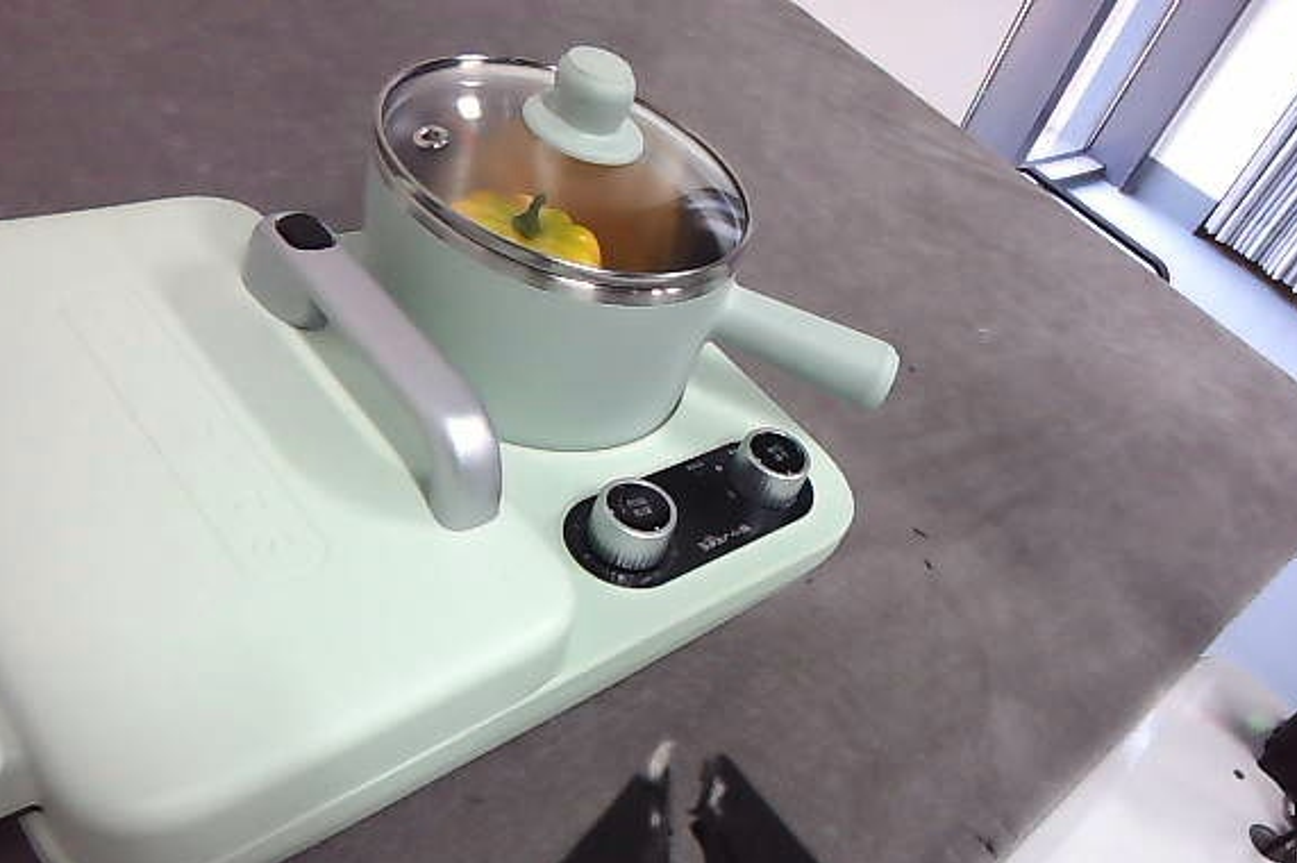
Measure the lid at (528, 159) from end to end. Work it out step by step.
Real size ~ 14.7 cm
Edges: (377, 136), (740, 193)
Size in the image = sqrt((740 - 377)**2 + (193 - 136)**2) = 367 px
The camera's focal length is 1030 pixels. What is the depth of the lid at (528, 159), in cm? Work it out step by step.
Depth = focal length * real size / size in the image = 1030 * 14.7 / 367 = 41.3 cm
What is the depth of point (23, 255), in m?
0.373
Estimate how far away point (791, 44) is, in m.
1.003
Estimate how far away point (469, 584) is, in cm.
33.7
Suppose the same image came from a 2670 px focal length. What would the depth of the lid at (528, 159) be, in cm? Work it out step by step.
Depth = focal length * real size / size in the image = 2670 * 14.7 / 367 = 106.9 cm
